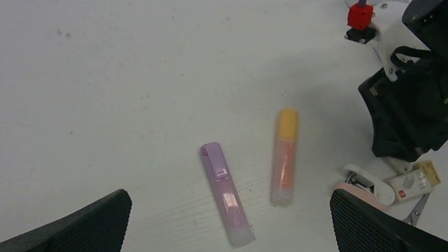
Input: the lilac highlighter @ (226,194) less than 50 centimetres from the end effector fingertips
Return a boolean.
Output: true
